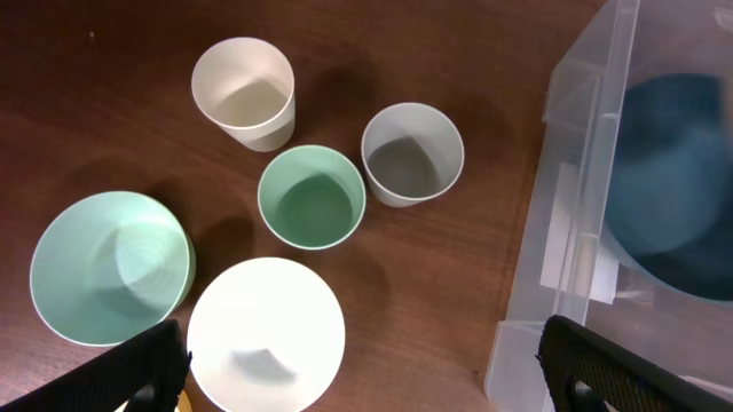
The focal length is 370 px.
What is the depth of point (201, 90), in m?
0.288
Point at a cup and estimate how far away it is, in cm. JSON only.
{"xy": [243, 80], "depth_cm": 33.0}
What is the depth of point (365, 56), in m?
0.386
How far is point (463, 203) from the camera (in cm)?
36.1
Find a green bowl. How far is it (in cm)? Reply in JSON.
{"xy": [112, 267], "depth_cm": 33.1}
